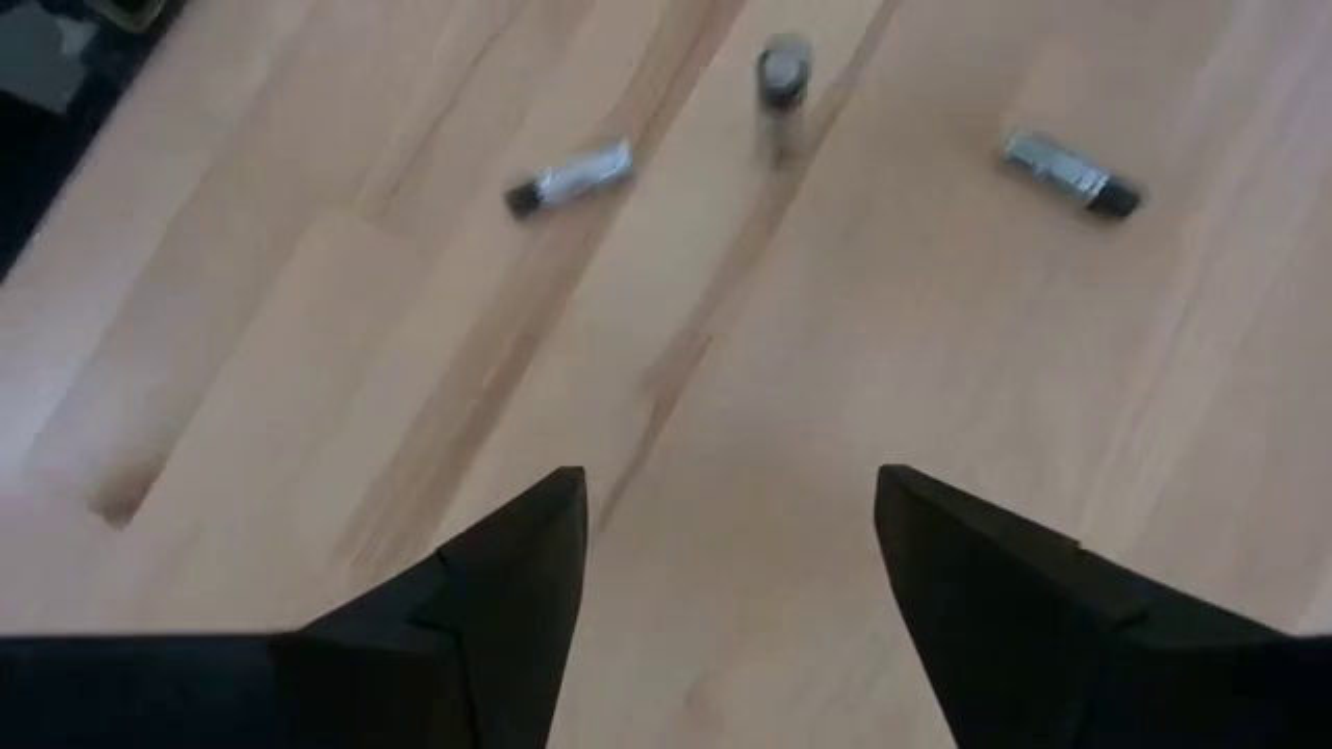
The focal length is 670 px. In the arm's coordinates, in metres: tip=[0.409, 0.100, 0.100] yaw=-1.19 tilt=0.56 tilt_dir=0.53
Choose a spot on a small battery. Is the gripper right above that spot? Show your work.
Small battery: pixel (1062, 167)
Going straight down, the gripper lands at: (733, 502)
Offset right in the image ≈ 0.104 m
Offset up in the image ≈ 0.103 m
Image right, in the arm's axes = (cos(yaw), sin(yaw)) = (cos(-1.19), sin(-1.19)) = (0.372, -0.928)
Image up, in the arm's axes = (-sin(yaw), cos(yaw)) = (0.928, 0.372)
Move = offset right × image right + offset up × image up = 0.104 × (0.372, -0.928) + 0.103 × (0.928, 0.372) = (0.134, -0.058) m
Goal = tip + move = (0.409, 0.100) + (0.134, -0.058) = (0.543, 0.042) m
Length of the move = √(0.134² + (-0.058)²) = 0.146 m
Lined up (within 0.02 m)? 0.146 ≥ 0.02, so no
